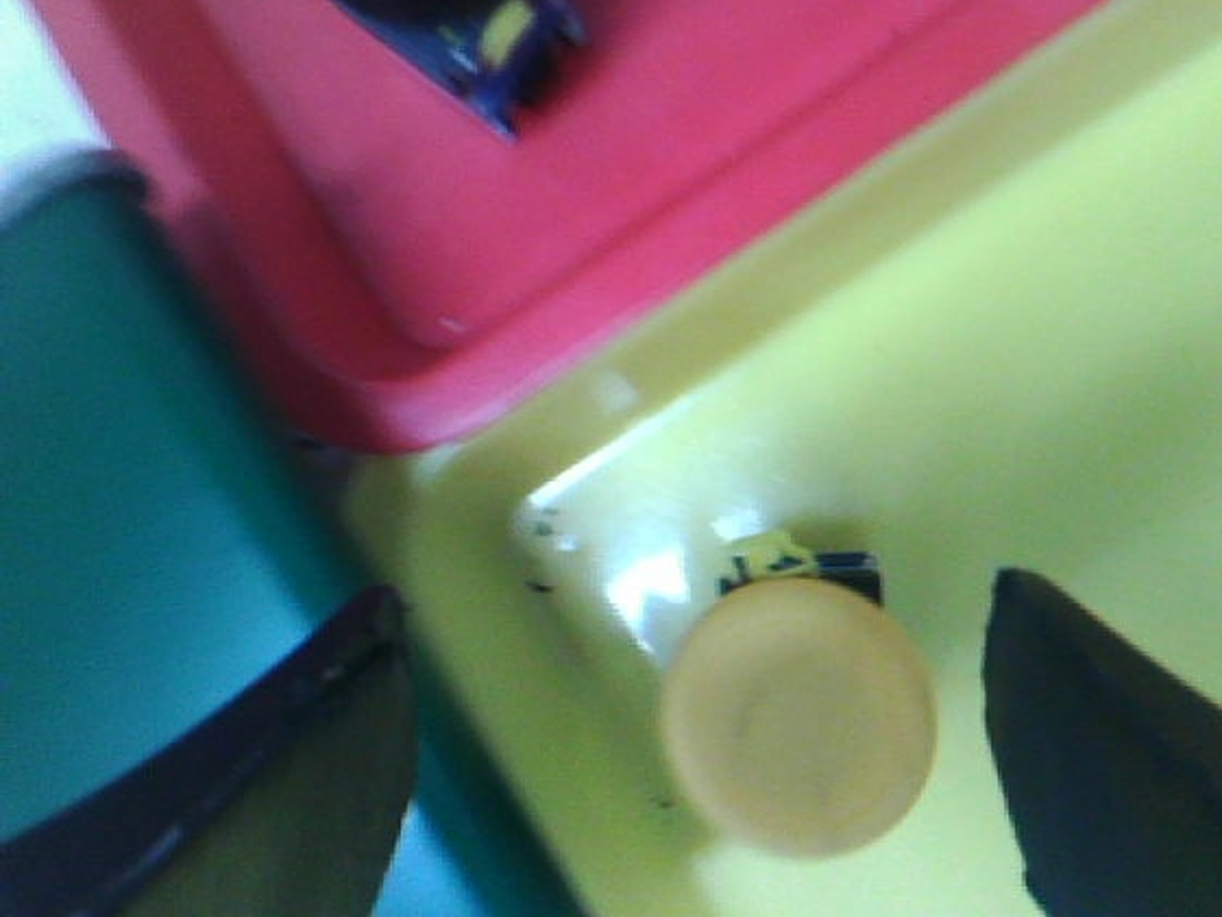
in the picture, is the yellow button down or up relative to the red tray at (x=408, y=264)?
down
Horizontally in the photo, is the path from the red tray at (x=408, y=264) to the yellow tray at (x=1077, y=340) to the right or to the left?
right
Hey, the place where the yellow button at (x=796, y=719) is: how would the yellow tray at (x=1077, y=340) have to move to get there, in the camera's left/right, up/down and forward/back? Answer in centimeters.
6.4 to the left, 5.4 down, 7.0 back
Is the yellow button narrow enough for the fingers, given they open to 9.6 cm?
yep
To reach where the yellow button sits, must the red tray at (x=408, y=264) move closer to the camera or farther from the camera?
closer
